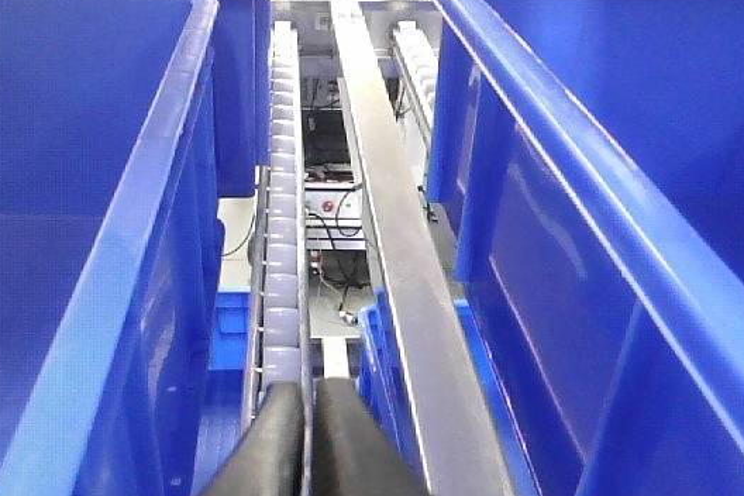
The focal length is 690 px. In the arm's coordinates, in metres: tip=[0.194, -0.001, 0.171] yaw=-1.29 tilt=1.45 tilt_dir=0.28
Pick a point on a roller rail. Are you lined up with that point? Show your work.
Roller rail: pixel (283, 226)
Where the gripper would land, going straight down: (313, 473)
Gap right in the image ~ -0.013 m
Gap up in the image ~ 0.381 m
Image right, in the arm's axes = (cos(yaw), sin(yaw)) = (cos(-1.29), sin(-1.29)) = (0.277, -0.961)
Image up, in the arm's axes = (-sin(yaw), cos(yaw)) = (0.961, 0.277)
Move = gap right * image right + gap up * image up = -0.013 * (0.277, -0.961) + 0.381 * (0.961, 0.277) = (0.363, 0.118) m
Goal = tip + move = (0.194, -0.001) + (0.363, 0.118) = (0.557, 0.117) m
Distance to move = sqrt(0.363**2 + 0.118**2) = 0.382 m
Lined up (within 0.02 m)? 0.382 >= 0.02, so no
